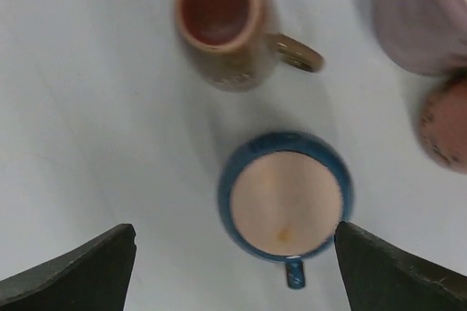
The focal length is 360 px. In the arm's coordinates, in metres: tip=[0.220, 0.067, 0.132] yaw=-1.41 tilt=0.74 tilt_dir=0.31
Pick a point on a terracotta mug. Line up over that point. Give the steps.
Terracotta mug: at (226, 16)
Spot straight below the gripper: (248, 206)
Error right in the image ≈ -0.008 m
Error up in the image ≈ 0.094 m
Image right, in the arm's axes = (cos(yaw), sin(yaw)) = (cos(-1.41), sin(-1.41)) = (0.160, -0.987)
Image up, in the arm's axes = (-sin(yaw), cos(yaw)) = (0.987, 0.160)
Move = error right × image right + error up × image up = -0.008 × (0.160, -0.987) + 0.094 × (0.987, 0.160) = (0.091, 0.023) m
Goal = tip + move = (0.220, 0.067) + (0.091, 0.023) = (0.311, 0.090) m
Distance to move = √(0.091² + 0.023²) = 0.094 m
Lined up already (within 0.02 m)? 0.094 ≥ 0.02, so no
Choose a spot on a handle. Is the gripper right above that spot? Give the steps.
Handle: at (300, 56)
Spot straight below the gripper: (248, 206)
Error right in the image ≈ 0.028 m
Error up in the image ≈ 0.086 m
Image right, in the arm's axes = (cos(yaw), sin(yaw)) = (cos(-1.41), sin(-1.41)) = (0.160, -0.987)
Image up, in the arm's axes = (-sin(yaw), cos(yaw)) = (0.987, 0.160)
Move = error right × image right + error up × image up = 0.028 × (0.160, -0.987) + 0.086 × (0.987, 0.160) = (0.089, -0.014) m
Goal = tip + move = (0.220, 0.067) + (0.089, -0.014) = (0.309, 0.053) m
Distance to move = √(0.089² + (-0.014)²) = 0.090 m
Lined up (within 0.02 m)? 0.090 ≥ 0.02, so no
